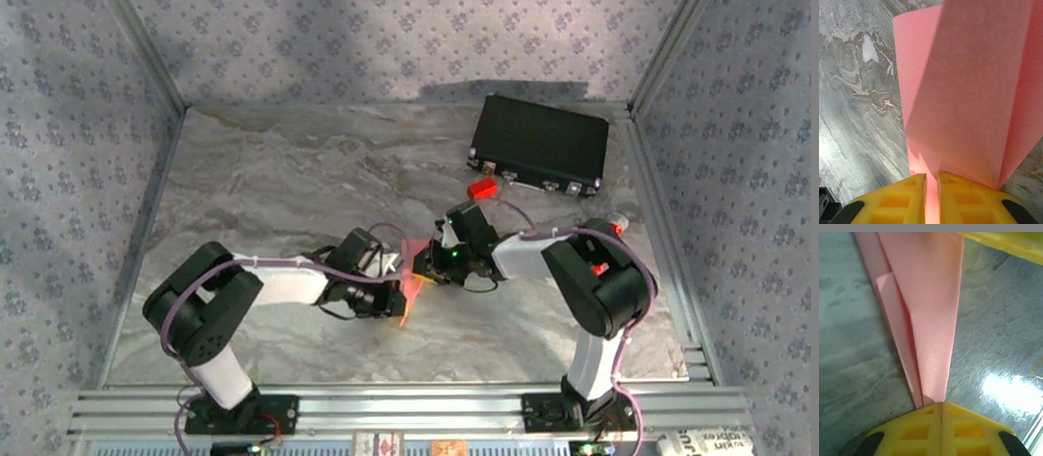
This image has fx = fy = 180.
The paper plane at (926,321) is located 49 mm from the end effector's fingertips.
